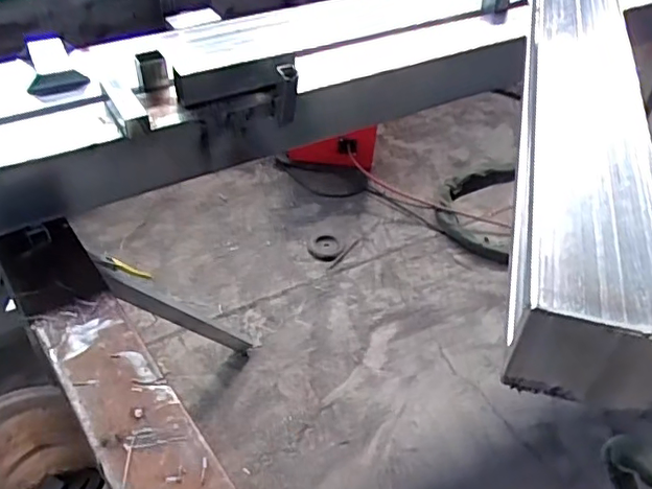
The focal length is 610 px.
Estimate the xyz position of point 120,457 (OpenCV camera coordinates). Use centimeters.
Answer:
(-16.1, 16.7, 48.3)

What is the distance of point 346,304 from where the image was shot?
1.463m

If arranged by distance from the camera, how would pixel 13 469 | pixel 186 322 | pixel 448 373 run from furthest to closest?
pixel 448 373 > pixel 186 322 > pixel 13 469

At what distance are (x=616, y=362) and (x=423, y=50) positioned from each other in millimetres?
567

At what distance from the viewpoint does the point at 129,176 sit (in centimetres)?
68.1

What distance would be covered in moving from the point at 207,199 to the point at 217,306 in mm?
372

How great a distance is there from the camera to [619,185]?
0.490 meters

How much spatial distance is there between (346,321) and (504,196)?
0.717 metres

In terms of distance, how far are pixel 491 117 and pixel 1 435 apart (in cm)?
175.8

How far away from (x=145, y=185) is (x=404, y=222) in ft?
3.512

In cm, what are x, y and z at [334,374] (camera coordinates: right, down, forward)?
(1.9, 27.8, 131.4)

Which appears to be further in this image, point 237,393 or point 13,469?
point 237,393

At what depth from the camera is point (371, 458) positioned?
1183 mm

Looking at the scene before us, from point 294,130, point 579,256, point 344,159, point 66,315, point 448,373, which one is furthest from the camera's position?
point 344,159

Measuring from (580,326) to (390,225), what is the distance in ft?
4.224

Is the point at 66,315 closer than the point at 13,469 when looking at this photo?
Yes

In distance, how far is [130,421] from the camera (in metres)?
0.504

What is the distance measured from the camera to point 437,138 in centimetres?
202.2

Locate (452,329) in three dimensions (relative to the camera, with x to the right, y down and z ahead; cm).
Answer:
(29.5, 19.8, 143.0)

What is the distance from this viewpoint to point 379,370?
1.330m

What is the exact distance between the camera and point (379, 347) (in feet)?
4.522

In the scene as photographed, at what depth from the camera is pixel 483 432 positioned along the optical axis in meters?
1.245

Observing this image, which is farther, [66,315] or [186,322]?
[186,322]
